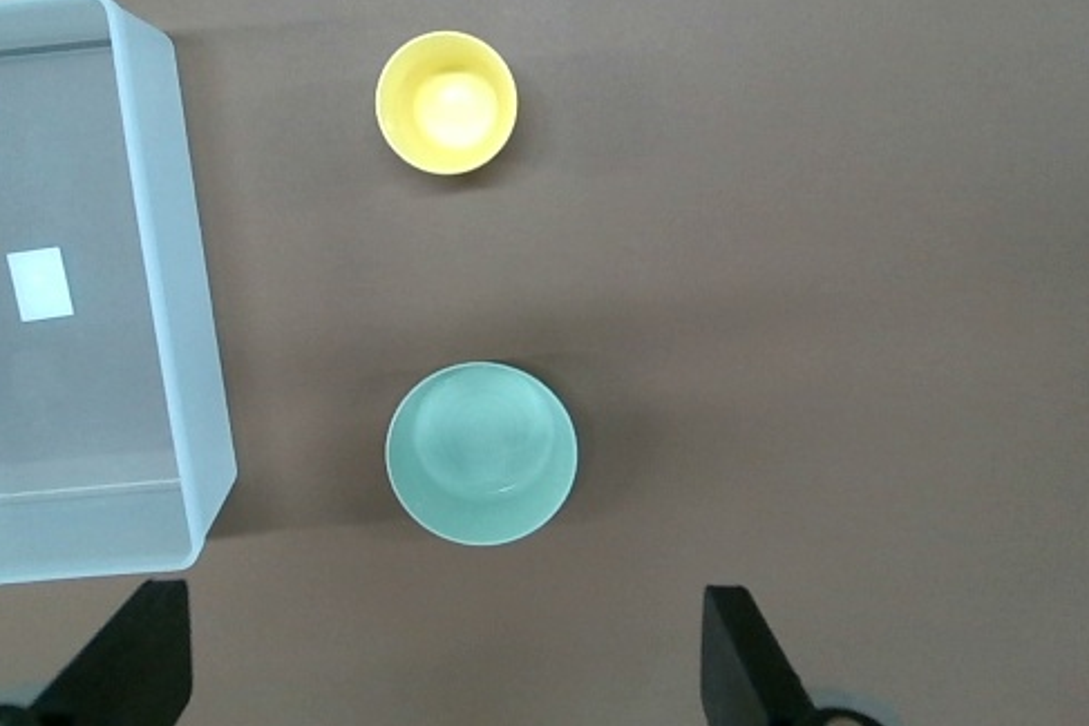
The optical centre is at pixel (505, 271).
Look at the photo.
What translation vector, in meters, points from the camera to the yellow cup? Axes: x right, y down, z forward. (-0.037, -0.111, 0.545)
